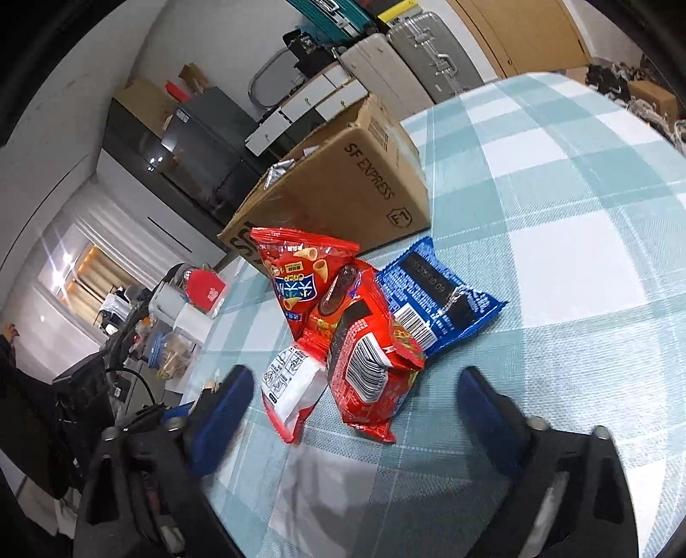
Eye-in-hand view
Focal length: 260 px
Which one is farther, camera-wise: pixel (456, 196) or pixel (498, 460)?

Probably pixel (456, 196).

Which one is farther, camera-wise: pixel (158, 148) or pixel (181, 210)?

Probably pixel (181, 210).

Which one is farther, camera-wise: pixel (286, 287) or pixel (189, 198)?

Probably pixel (189, 198).

